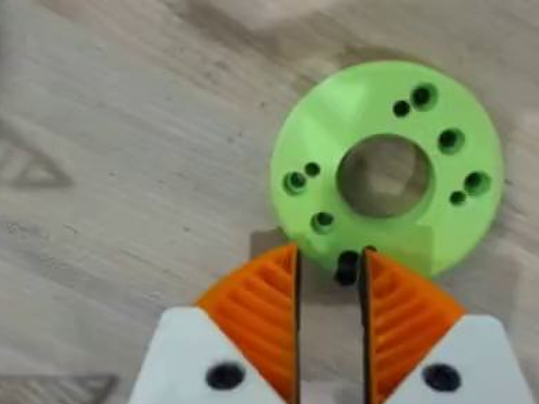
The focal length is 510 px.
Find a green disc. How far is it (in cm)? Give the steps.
Location: (395, 98)
Opposite edges: (273, 162), (503, 172)
Size in the image = sqrt((503 - 273)^2 + (172 - 162)^2) = 230 px
Actual size ≈ 8.9 cm
Distance from the camera = focal length * actual size / size in the image = 510 * 8.9 / 230 = 19.7 cm
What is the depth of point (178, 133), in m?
0.217
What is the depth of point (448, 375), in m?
0.135
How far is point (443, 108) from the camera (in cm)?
18.9
